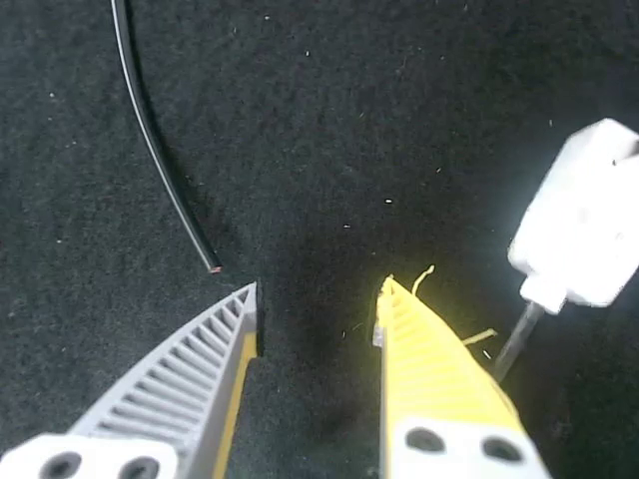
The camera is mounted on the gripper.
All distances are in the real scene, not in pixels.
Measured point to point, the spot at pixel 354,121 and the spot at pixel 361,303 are 5.9 cm apart.
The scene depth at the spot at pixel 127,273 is 14.6 cm.
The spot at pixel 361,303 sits 14.5 cm from the camera.
